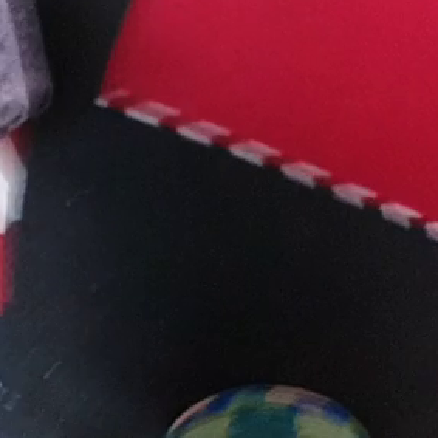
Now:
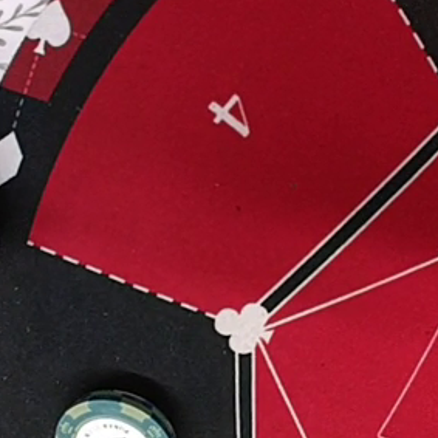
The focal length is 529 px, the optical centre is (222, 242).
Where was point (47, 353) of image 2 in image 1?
[134, 328]
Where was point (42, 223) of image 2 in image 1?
[132, 59]
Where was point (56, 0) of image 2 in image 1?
out of view
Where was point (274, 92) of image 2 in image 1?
out of view
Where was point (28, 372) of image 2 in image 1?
[95, 362]
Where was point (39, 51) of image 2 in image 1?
out of view
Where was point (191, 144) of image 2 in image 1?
out of view
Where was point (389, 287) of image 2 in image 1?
out of view
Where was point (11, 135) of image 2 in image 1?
out of view
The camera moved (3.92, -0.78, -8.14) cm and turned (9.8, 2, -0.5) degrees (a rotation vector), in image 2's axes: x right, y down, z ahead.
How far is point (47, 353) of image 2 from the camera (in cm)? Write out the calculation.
In image 1: (134, 328)
Lens distortion: too large to triangulate
Depth by eye ≈ 16.2 cm
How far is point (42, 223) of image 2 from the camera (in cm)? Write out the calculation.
In image 1: (132, 59)
Lens distortion: too large to triangulate
Depth by eye ≈ 15.2 cm
